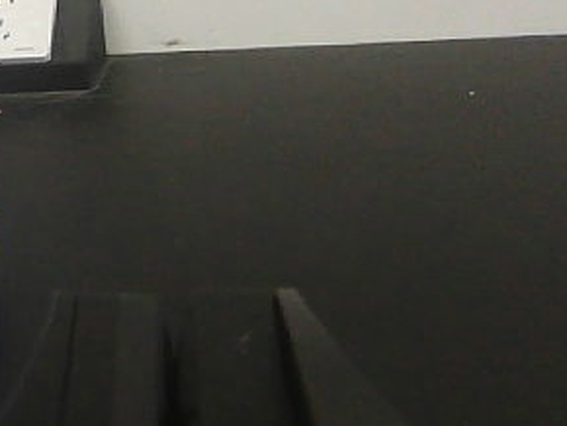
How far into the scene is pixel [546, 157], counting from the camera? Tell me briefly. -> The estimated depth of pixel [546, 157] from the camera is 593 millimetres.
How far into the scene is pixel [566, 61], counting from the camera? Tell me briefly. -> The estimated depth of pixel [566, 61] from the camera is 730 millimetres.
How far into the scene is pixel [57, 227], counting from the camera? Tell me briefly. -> The estimated depth of pixel [57, 227] from the camera is 529 millimetres.
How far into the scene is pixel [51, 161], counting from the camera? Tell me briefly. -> The estimated depth of pixel [51, 161] from the camera is 609 millimetres.
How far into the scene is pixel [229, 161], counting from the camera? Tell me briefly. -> The estimated depth of pixel [229, 161] from the camera is 602 millimetres.
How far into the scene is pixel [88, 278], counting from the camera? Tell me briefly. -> The estimated depth of pixel [88, 278] from the camera is 479 millimetres.
